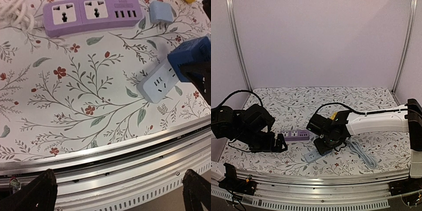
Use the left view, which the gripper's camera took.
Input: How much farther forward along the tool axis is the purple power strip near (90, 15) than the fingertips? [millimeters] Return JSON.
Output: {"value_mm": 171}
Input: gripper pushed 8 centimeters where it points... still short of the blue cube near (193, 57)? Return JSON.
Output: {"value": true}
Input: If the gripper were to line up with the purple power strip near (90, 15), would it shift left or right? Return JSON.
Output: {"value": "left"}
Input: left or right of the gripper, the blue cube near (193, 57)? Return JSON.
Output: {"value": "right"}
